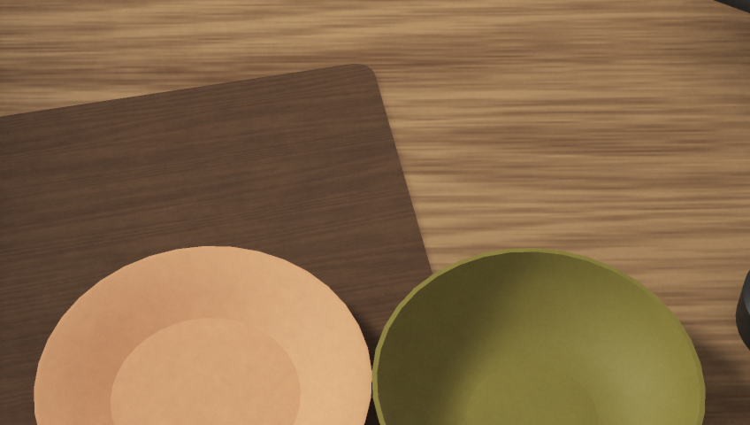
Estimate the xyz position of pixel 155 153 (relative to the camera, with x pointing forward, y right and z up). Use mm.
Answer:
(1143, -150, 40)

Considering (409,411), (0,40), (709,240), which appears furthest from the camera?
(0,40)

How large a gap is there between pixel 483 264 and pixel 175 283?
0.195 meters

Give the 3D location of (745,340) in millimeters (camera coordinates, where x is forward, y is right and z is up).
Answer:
(1043, 230, -79)

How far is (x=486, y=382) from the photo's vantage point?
1.025 meters

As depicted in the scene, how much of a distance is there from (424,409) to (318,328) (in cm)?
8.6

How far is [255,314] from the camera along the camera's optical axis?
1.052m

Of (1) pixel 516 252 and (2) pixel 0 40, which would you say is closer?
(1) pixel 516 252

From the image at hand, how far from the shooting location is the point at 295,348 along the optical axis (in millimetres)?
1037

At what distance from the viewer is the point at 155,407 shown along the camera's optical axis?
3.322ft

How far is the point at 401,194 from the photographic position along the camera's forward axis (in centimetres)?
112.2

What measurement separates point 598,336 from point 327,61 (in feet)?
0.989

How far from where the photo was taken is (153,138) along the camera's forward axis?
1152 mm

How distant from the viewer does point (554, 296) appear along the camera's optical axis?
1.042 metres

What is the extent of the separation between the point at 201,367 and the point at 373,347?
0.108 metres

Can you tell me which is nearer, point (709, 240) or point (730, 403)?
point (730, 403)

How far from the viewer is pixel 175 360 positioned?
1034 millimetres

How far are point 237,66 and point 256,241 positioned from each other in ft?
0.522

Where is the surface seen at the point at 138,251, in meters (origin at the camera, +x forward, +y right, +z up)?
(1.091, -0.154, -0.025)

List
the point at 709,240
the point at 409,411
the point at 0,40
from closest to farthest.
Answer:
the point at 409,411 → the point at 709,240 → the point at 0,40

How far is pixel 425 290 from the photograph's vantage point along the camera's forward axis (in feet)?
3.343

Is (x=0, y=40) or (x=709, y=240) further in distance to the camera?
(x=0, y=40)

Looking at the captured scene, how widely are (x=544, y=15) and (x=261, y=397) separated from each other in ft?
1.264
